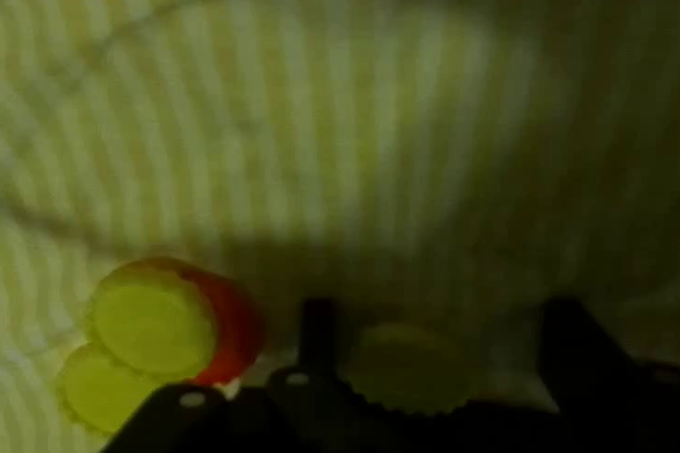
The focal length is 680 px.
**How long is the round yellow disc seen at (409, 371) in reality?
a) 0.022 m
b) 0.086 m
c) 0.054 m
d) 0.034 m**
d

